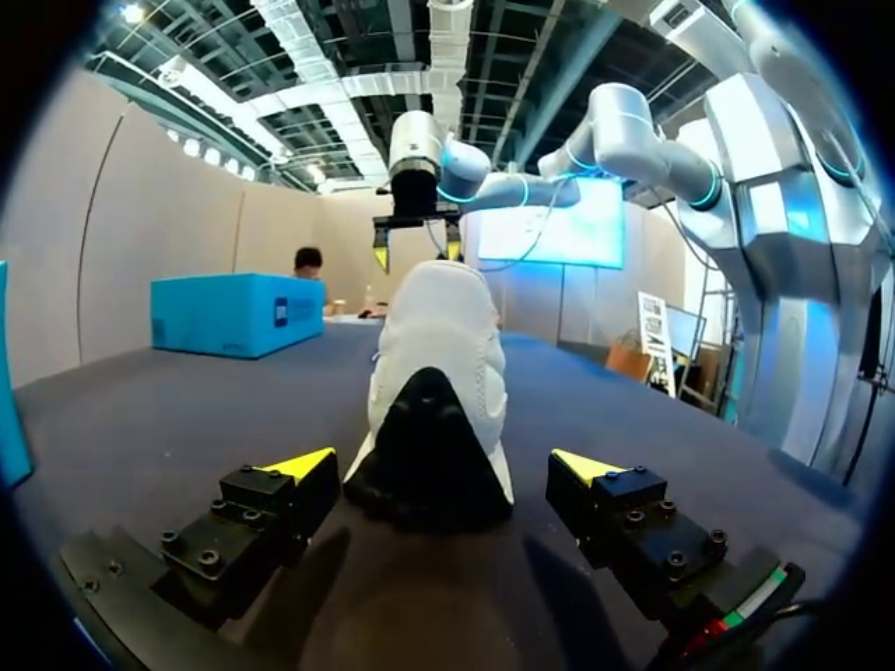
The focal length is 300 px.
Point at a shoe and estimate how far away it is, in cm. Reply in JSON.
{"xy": [430, 471], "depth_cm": 12.3}
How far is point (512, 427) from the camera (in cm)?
25.4
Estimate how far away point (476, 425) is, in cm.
12.8
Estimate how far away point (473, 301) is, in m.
0.129
